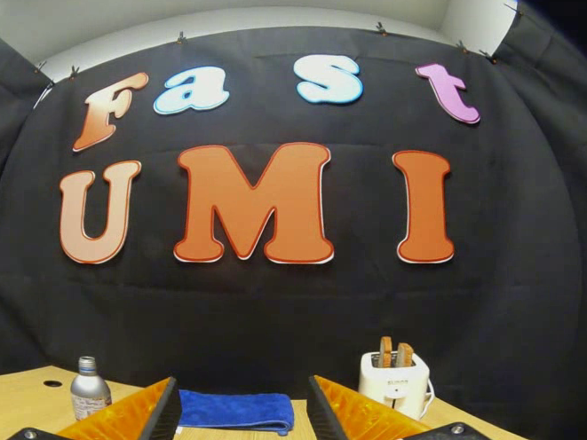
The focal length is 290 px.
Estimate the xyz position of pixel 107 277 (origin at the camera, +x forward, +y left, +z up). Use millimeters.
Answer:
(602, 474, -158)

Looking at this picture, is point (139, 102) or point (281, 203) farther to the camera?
point (139, 102)

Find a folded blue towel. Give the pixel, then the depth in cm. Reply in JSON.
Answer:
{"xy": [235, 410], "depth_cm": 47.6}

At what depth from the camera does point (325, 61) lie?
0.790 metres

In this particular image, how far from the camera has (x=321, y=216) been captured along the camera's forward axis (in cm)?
64.1

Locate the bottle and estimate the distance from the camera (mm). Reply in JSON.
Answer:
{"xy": [89, 390], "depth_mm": 237}

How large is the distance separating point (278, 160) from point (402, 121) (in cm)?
37.5

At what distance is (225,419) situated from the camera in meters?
0.437

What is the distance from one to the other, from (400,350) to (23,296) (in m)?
1.081

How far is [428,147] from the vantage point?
67.5cm

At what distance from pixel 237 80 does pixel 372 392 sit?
943 millimetres

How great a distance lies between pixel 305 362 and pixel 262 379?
0.115 m

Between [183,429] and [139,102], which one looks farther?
[139,102]

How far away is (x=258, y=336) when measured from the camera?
591 millimetres

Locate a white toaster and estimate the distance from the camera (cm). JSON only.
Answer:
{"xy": [395, 379], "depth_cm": 37.6}

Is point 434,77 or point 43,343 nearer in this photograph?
point 43,343

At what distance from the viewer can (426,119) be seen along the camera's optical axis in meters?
0.706

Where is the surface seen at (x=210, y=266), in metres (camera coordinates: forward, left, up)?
(0.620, 0.188, -0.120)

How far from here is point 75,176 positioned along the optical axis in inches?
25.76

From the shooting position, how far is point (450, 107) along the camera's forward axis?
72.5 cm
